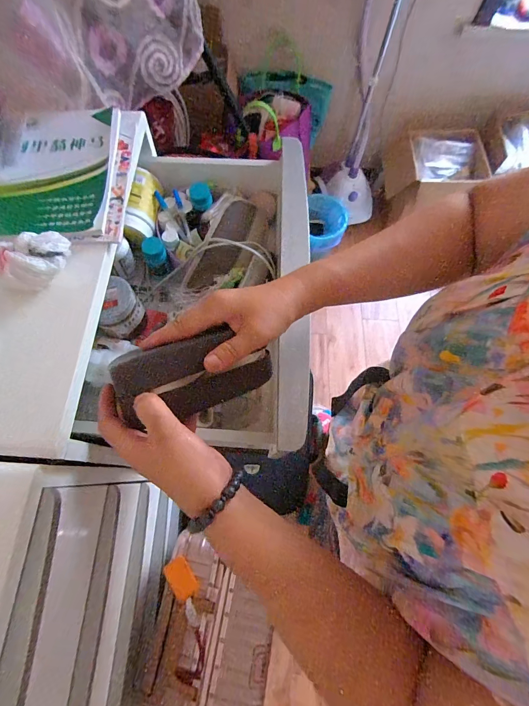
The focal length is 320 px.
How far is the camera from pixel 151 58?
67.1cm

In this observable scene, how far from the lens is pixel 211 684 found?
598 mm

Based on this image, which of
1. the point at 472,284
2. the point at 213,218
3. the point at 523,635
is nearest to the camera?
the point at 523,635

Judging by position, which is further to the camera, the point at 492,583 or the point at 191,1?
the point at 191,1

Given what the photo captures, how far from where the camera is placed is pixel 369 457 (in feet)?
1.023

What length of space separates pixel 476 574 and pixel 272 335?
0.692 feet

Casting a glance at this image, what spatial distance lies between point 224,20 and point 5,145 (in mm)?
1209

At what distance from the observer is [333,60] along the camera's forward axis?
1.280 meters

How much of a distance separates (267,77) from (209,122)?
405 mm

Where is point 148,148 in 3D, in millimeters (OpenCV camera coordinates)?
(-224, -388, 591)

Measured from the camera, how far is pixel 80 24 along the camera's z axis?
0.531 metres

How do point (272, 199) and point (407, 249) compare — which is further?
point (272, 199)

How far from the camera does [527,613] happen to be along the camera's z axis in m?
0.165

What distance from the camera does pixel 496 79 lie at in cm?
135.0

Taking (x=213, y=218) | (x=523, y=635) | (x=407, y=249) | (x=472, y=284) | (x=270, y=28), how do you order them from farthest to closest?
(x=270, y=28)
(x=213, y=218)
(x=407, y=249)
(x=472, y=284)
(x=523, y=635)

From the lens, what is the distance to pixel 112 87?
2.153 feet

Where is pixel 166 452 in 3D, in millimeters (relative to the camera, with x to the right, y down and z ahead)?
(-81, 80, 257)

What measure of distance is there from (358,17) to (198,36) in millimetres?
781

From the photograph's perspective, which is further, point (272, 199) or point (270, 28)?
point (270, 28)

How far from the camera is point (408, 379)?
0.302m

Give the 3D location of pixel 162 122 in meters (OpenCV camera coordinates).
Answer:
(-0.365, -0.814, 1.105)

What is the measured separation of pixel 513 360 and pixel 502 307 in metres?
0.037

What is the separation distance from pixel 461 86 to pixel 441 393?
5.624 feet
